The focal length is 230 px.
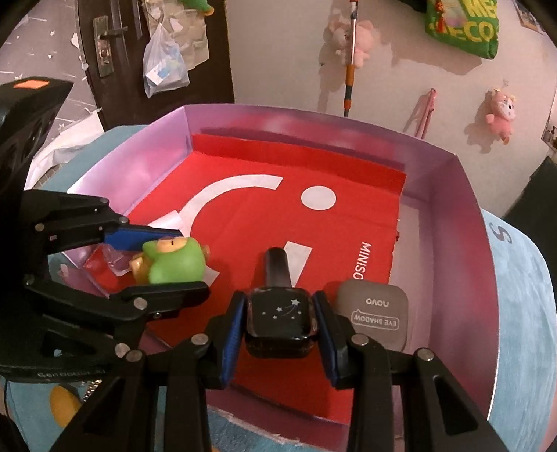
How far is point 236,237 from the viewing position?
18.1cm

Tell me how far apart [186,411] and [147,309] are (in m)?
0.062

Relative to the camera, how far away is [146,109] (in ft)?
2.348

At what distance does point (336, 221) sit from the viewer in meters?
0.187

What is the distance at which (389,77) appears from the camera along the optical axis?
2.511 feet

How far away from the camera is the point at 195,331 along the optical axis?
0.424 feet

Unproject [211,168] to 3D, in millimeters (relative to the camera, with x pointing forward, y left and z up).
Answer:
(248, 78, 67)

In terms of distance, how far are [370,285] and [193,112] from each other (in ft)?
0.874

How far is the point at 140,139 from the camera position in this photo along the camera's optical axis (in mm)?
200

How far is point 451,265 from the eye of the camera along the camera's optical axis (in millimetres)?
126

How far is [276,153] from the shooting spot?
0.759ft

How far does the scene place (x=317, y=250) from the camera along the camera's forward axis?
169mm

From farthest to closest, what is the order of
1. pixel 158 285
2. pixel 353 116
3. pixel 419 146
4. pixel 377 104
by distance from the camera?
pixel 353 116 > pixel 377 104 > pixel 419 146 > pixel 158 285

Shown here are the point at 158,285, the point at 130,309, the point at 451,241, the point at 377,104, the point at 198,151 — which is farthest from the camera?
the point at 377,104

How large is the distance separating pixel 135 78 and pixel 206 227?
85.4 cm

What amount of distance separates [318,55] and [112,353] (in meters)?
1.201

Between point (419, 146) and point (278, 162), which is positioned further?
point (278, 162)

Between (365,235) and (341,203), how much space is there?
0.132ft

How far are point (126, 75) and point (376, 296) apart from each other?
97.1 cm

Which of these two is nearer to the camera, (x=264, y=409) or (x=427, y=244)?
(x=264, y=409)

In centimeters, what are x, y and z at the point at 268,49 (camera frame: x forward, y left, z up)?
(90.8, 5.0, 92.3)

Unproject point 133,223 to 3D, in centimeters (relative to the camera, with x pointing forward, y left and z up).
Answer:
(19.7, 14.8, 0.5)
